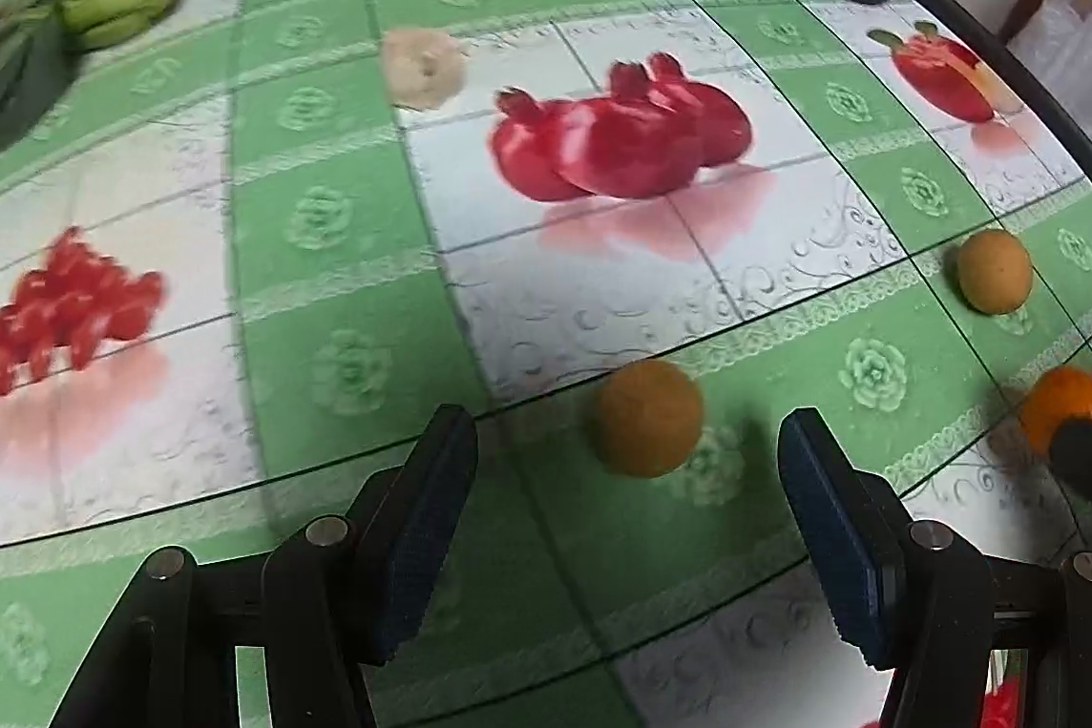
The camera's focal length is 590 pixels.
### What's the distance from my viewpoint to the round brown fruit at column 645, row 405 (cm)?
11.7 cm

### narrower than 1 cm, the round brown fruit at column 645, row 405?
no

